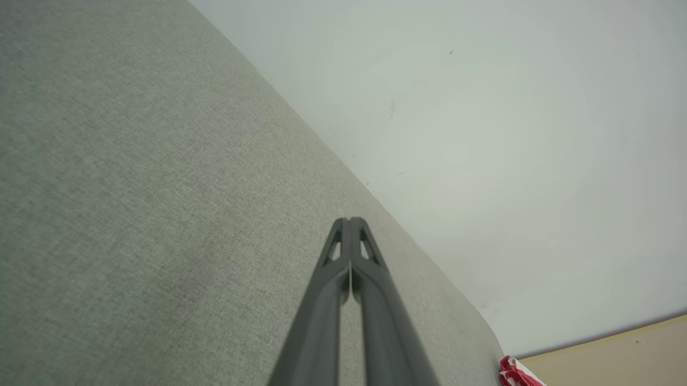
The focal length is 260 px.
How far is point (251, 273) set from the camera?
0.17 meters

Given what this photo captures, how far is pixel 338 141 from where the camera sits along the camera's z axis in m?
0.63

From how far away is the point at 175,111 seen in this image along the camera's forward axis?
7.51 inches

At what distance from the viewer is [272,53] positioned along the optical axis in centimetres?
54.2

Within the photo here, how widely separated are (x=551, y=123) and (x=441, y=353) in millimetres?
521

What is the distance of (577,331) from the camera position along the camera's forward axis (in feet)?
2.92

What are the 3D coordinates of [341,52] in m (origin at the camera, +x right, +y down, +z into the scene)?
(0.000, -0.270, 0.525)

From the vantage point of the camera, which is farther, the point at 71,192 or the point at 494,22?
the point at 494,22

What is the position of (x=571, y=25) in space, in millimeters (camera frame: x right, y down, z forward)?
(408, -287, 442)

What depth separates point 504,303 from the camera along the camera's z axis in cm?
85.5

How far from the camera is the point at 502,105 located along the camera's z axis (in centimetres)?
53.6

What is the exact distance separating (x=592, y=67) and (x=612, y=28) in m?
0.07

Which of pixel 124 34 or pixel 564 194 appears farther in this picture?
pixel 564 194

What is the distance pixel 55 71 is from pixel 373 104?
0.51 metres

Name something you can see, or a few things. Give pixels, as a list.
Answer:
- garment [516,373]

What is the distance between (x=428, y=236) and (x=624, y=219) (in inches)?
19.30

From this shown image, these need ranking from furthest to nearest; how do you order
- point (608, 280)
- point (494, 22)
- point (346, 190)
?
point (608, 280) → point (494, 22) → point (346, 190)

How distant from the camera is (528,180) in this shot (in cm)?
61.6
